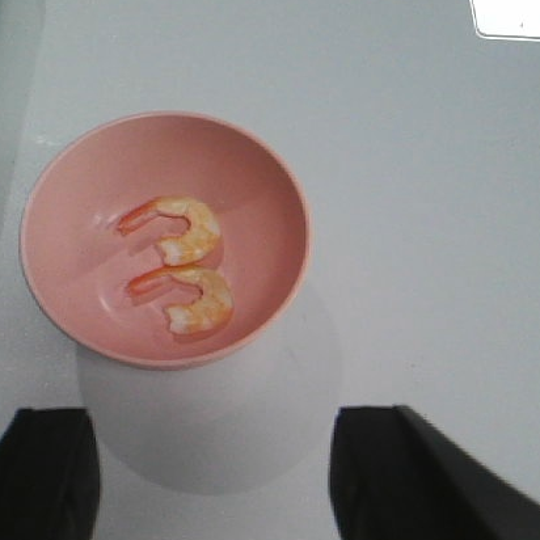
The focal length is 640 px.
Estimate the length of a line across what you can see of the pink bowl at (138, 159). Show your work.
Real span ≈ 13.3 cm
Opposite edges: (21, 240), (308, 240)
Span in the image = 308 - 21 = 287 px
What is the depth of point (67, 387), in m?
0.331
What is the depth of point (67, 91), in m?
0.406
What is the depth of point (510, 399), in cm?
33.0
